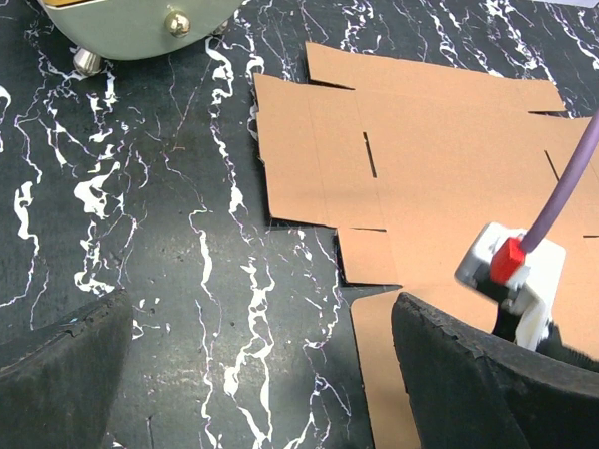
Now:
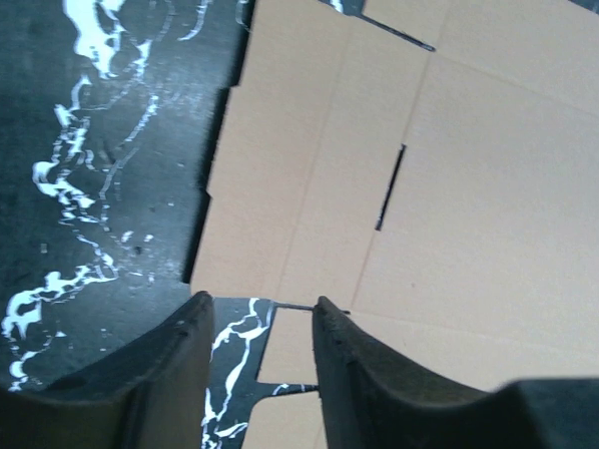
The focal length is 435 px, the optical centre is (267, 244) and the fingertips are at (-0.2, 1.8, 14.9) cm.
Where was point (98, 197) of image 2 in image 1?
[117, 284]
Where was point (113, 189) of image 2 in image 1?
[125, 276]
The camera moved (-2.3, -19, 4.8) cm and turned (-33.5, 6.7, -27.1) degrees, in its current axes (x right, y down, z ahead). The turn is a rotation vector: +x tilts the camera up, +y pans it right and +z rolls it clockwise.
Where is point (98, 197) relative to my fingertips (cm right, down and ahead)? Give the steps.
Match in image 1: (117, 284)
Lens distortion: small
Without the rotation = (117, 284) rotated by (33.5, -6.7, 27.1) degrees = (91, -98)
Disparity in y = -98 − 197 = -295 px
Pixels from centre = -98 − 244 = -342 px
Depth = (focal length × move down − pixels from centre × move ahead) / disparity = (435 × (-19) − (-342) × 4.8) / (-295) = (-8265 − (-1641.6)) / (-295) = -6623.4 / (-295) = 22.5 cm
Right of the camera = (x − centre x) × depth / focal length = (98 − 267) × 22.5 / 435 = -8.7 cm
Down from the camera = (y − centre y) × depth / focal length = (197 − 244) × 22.5 / 435 = -2.4 cm
From the fingertips = (right, down, depth) − fingertips = (-8.7, -2.4, 22.5) − (-0.2, 1.8, 14.9) = (-8.5, -4.2, 7.6) cm
Would closing now pinch that exact spot? no
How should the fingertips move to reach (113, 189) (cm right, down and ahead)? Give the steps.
Match in image 1: (125, 276)
Lens distortion: small
Without the rotation = (125, 276) rotated by (33.5, -6.7, 27.1) degrees = (103, -104)
Disparity in y = -104 − 189 = -293 px
Pixels from centre = -104 − 244 = -348 px
Depth = (focal length × move down − pixels from centre × move ahead) / disparity = (435 × (-19) − (-348) × 4.8) / (-293) = (-8265 − (-1670.4)) / (-293) = -6594.6 / (-293) = 22.5 cm
Right of the camera = (x − centre x) × depth / focal length = (113 − 267) × 22.5 / 435 = -8.0 cm
Down from the camera = (y − centre y) × depth / focal length = (189 − 244) × 22.5 / 435 = -2.8 cm
From the fingertips = (right, down, depth) − fingertips = (-8.0, -2.8, 22.5) − (-0.2, 1.8, 14.9) = (-7.8, -4.6, 7.6) cm
Would closing now pinch that exact spot? no
